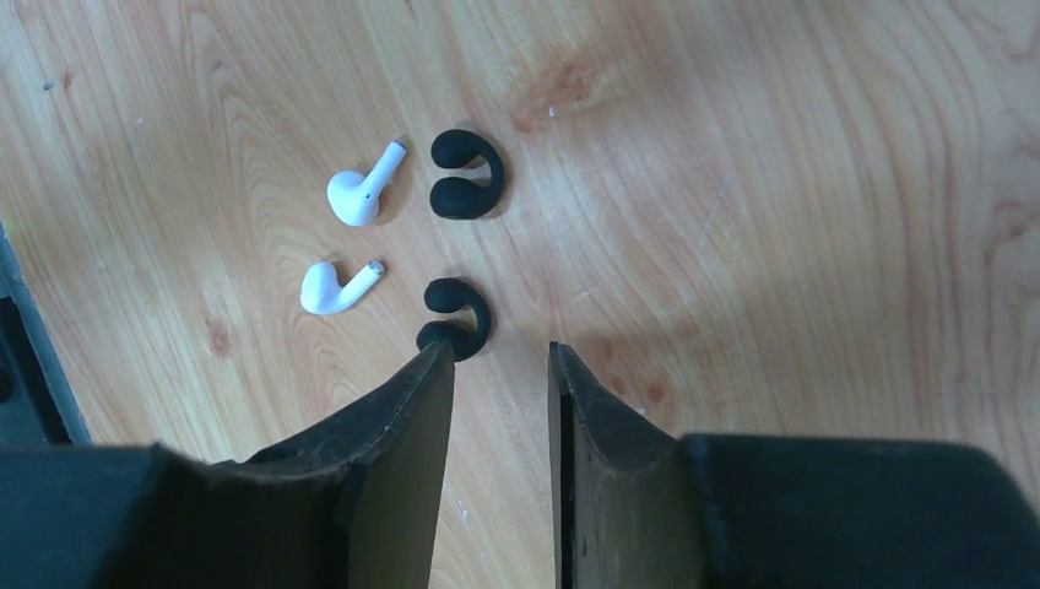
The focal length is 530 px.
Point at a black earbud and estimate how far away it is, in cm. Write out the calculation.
Location: (464, 199)
Edges: (466, 219), (468, 132)
Apparent size = √((468 − 466)² + (219 − 132)²) = 87 px
Actual size ≈ 2.6 cm
Depth = focal length × actual size / apparent size = 530 × 2.6 / 87 = 15.8 cm
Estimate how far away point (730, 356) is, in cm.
14.6
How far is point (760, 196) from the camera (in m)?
0.137
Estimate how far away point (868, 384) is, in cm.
13.5
